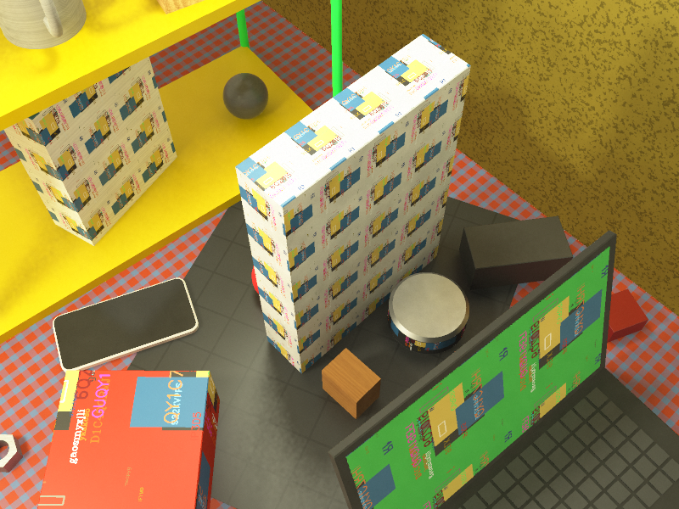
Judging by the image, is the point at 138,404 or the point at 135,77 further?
the point at 135,77

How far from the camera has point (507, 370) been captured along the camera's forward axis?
67.5 cm

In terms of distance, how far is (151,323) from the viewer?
0.844 meters

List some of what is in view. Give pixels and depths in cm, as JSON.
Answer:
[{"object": "box", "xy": [513, 252], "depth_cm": 84.6}, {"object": "can", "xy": [428, 313], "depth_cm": 81.8}]

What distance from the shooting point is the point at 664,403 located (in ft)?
2.626

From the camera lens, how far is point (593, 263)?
2.221 ft

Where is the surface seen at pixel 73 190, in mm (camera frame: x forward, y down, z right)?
(814, -66, -276)

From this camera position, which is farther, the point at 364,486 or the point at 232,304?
the point at 232,304

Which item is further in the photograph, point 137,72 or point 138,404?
point 137,72

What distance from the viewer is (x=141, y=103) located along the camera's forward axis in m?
0.849

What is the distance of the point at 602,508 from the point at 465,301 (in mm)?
238

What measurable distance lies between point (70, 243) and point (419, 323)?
0.407 metres

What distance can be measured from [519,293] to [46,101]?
52.2 centimetres

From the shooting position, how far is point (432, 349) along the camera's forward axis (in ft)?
2.678

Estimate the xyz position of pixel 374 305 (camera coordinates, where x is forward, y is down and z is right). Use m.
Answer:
(0.850, 0.056, 0.038)

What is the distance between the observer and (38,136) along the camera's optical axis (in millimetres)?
736

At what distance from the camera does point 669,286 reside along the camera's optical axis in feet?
3.804

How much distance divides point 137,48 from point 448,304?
0.397 meters
